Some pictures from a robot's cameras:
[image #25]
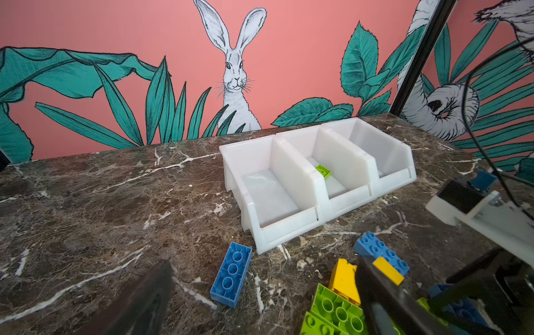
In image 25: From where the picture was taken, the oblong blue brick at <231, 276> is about 23.5 cm away.
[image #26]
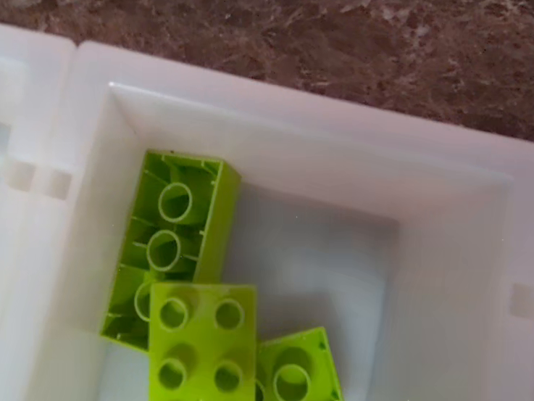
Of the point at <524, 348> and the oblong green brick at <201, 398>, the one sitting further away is the oblong green brick at <201, 398>.
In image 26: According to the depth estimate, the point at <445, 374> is 13.3 cm from the camera.
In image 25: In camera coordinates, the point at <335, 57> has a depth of 57.5 cm.
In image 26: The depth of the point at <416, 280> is 16.9 cm.
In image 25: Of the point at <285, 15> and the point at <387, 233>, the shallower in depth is the point at <387, 233>.
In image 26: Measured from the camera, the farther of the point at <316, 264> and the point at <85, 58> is the point at <316, 264>.
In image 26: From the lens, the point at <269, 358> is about 17.3 cm away.
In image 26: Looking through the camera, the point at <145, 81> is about 11.8 cm away.
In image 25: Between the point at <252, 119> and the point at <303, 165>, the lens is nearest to the point at <303, 165>.
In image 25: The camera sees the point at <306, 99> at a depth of 61.7 cm.
